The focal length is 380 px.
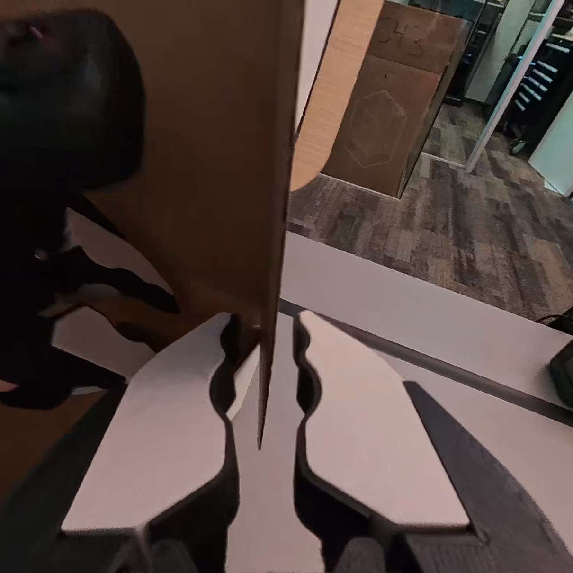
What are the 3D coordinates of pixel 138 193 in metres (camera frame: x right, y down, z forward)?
(-0.079, -0.047, 0.206)

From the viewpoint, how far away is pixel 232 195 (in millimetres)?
180

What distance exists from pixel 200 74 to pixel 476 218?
304.5 cm

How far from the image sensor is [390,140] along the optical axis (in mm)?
2603

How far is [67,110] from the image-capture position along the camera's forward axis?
3.47 inches

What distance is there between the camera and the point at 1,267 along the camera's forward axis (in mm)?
139

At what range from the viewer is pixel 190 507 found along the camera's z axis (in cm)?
6.1

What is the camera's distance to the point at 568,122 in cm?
401.2

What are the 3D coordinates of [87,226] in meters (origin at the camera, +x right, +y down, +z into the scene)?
(-0.100, -0.028, 0.192)

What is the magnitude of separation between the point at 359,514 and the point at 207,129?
145 millimetres

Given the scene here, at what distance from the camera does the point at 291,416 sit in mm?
319

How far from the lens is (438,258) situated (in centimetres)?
222.6

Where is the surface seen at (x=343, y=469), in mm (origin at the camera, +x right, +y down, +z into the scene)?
(11, 35, 69)

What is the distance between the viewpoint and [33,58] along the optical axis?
87mm
